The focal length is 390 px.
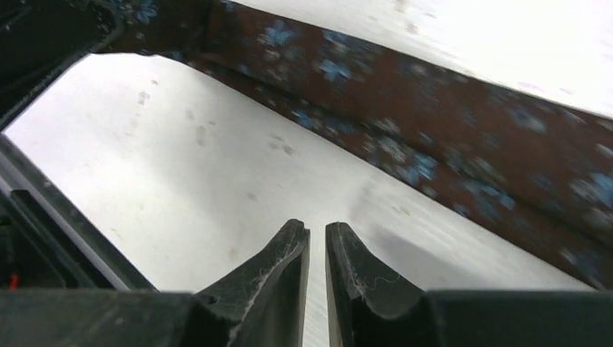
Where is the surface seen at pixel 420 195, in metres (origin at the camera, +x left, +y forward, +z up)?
(-0.048, 0.161, -0.009)

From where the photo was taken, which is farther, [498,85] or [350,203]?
[350,203]

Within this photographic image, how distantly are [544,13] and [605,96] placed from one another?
1.43 inches

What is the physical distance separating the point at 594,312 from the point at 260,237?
186 millimetres

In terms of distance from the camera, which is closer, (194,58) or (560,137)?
(560,137)

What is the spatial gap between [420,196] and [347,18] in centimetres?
8.8

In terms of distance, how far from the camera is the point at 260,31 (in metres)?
0.192

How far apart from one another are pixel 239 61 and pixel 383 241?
115 mm

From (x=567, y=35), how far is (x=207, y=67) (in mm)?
172

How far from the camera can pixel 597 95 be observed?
0.417 feet

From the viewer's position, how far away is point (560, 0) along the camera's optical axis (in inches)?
5.24

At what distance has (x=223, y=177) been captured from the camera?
0.737 ft

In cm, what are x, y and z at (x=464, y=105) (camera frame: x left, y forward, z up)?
(-5.8, 14.1, 2.5)

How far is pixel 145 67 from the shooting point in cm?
26.4

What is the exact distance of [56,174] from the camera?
0.333 m

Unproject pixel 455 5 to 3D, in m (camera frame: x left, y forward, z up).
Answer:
(-0.059, 0.153, 0.067)

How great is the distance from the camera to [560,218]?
0.412ft

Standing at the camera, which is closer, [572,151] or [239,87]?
[572,151]

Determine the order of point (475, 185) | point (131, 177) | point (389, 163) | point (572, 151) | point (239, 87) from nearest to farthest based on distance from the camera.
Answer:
point (572, 151)
point (475, 185)
point (389, 163)
point (239, 87)
point (131, 177)

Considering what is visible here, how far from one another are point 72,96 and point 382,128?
10.69 inches

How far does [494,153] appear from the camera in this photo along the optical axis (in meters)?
0.135

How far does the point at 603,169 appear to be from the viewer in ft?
0.383

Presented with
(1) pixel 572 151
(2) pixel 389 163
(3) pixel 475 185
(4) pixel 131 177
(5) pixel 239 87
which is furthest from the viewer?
(4) pixel 131 177
